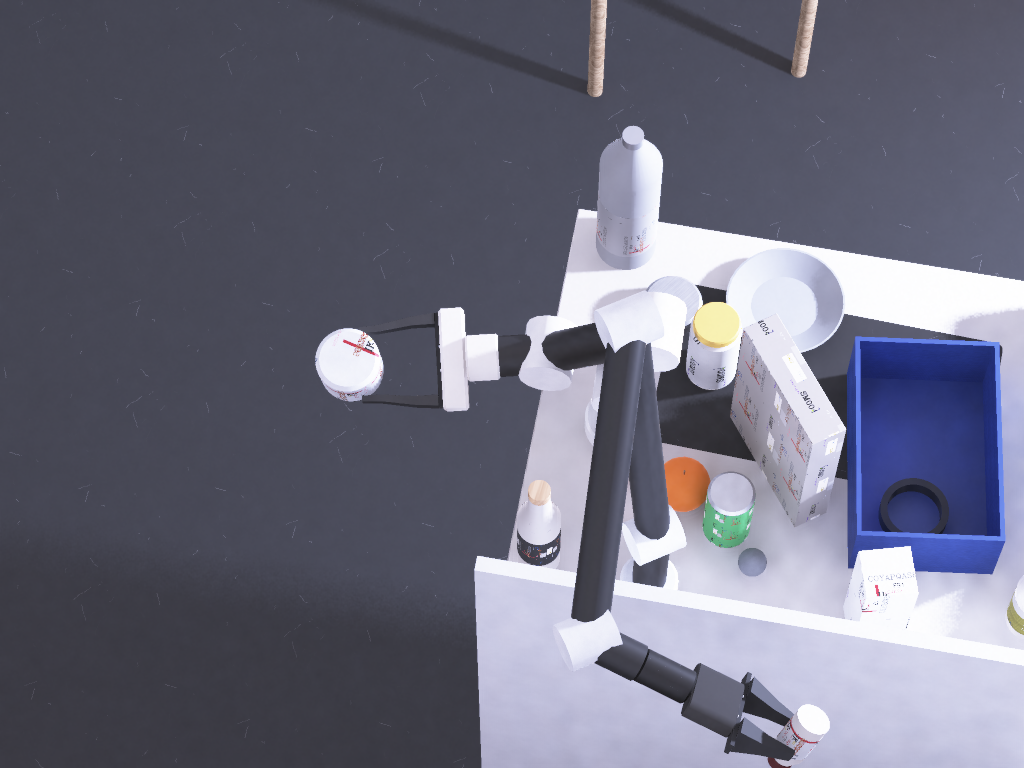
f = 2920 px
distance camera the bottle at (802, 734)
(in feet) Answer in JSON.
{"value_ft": 11.5}

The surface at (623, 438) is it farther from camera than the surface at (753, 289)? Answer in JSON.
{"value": false}

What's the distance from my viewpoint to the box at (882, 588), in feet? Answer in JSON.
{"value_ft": 12.5}

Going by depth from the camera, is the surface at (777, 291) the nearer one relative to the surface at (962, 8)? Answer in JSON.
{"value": true}

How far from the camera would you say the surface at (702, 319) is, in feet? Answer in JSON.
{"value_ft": 13.3}

